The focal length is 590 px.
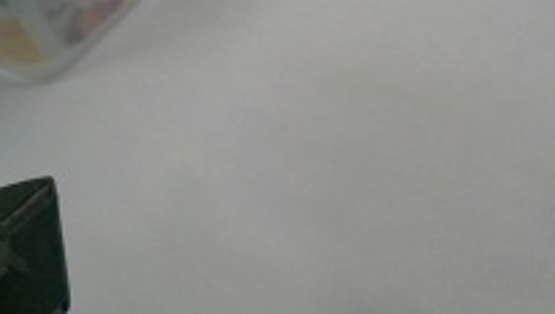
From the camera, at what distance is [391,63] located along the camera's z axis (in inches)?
7.51

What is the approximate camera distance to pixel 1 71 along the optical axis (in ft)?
0.686

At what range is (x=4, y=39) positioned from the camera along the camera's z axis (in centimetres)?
19.1

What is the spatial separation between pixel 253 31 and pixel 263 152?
53 millimetres

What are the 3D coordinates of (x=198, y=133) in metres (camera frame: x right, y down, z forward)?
(-0.024, -0.007, 0.183)

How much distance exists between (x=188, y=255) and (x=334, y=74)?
75mm

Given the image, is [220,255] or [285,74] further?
[285,74]

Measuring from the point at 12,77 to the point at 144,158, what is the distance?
2.56 inches

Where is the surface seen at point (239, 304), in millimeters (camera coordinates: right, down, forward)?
(-9, 37, 149)

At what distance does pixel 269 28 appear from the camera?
20.7 centimetres

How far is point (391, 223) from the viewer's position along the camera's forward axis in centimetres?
15.8

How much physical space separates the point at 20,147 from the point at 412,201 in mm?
122

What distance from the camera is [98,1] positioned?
205 mm

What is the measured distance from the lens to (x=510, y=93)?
0.178 m

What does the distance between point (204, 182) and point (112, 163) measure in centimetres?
3.0

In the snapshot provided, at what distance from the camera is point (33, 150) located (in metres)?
0.187

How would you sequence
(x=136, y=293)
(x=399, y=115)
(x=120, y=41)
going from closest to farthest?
(x=136, y=293) → (x=399, y=115) → (x=120, y=41)

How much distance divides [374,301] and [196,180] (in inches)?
2.47

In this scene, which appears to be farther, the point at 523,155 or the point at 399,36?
the point at 399,36

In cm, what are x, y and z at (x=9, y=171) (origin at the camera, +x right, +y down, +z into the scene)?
(-8.2, 0.5, 18.3)

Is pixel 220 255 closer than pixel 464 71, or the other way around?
pixel 220 255

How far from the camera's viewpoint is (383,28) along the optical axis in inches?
7.89

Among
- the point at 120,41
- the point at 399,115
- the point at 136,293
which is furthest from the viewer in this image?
the point at 120,41
